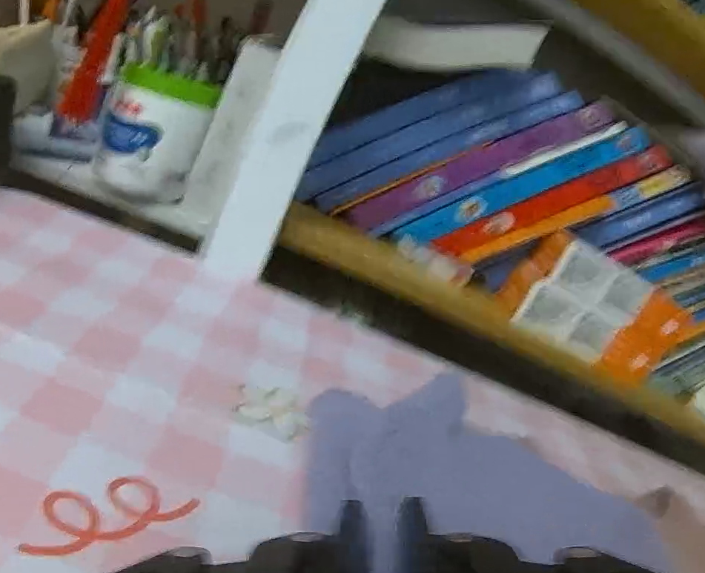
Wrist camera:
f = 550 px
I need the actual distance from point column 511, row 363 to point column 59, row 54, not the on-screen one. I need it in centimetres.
approx 50.3 cm
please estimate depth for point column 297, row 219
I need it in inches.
Its depth is about 15.7 in.
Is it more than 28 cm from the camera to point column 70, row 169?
yep
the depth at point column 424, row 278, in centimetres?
Its depth is about 40.8 cm.
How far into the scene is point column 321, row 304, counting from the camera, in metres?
That's 0.434 m.
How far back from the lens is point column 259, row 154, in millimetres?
It's 342 mm away.
